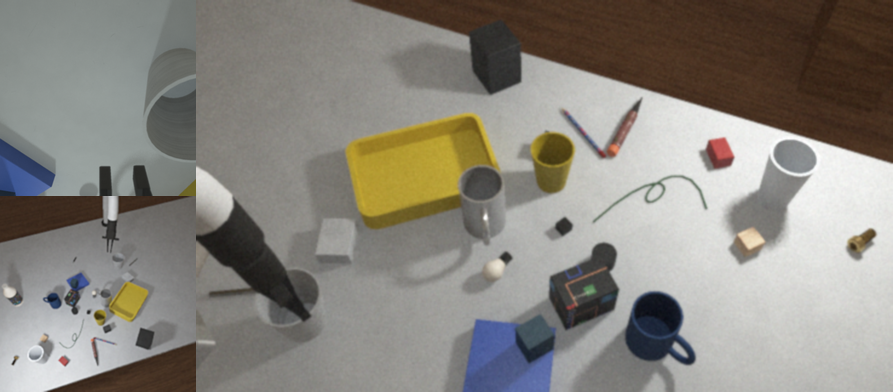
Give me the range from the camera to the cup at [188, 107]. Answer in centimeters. 21.1
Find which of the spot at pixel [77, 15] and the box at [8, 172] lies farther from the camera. box at [8, 172]
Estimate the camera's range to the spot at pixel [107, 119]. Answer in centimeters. 25.7
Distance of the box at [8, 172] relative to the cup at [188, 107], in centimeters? 26.0
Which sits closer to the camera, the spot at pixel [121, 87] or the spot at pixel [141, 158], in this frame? spot at pixel [121, 87]
